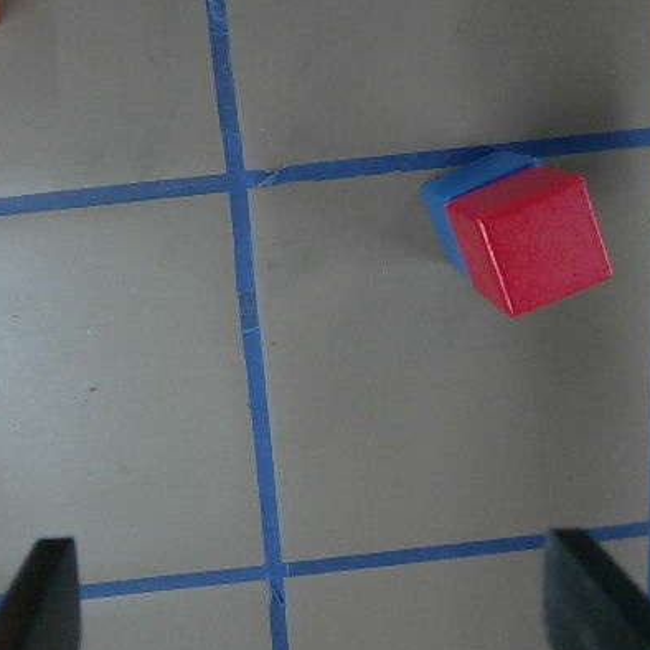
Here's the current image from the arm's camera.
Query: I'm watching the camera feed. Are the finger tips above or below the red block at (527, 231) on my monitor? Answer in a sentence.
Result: The finger tips appear below the red block at (527, 231) in the camera image.
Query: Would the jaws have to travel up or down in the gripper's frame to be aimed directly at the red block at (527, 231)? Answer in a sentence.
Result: In gripper coordinates, pointing straight at the red block at (527, 231) requires the gripper to move up.
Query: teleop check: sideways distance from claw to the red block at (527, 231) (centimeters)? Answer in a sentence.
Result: The side offset from the fingertips to the red block at (527, 231) works out to 10.6 centimeters to the right.
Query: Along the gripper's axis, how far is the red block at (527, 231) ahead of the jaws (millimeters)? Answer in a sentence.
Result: Moving straight along its axis, the tool tip reaches the level of the red block at (527, 231) after 177 millimeters.
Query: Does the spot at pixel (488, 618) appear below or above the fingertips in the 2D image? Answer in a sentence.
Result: In the 2D image, the spot at pixel (488, 618) is below the fingertips.
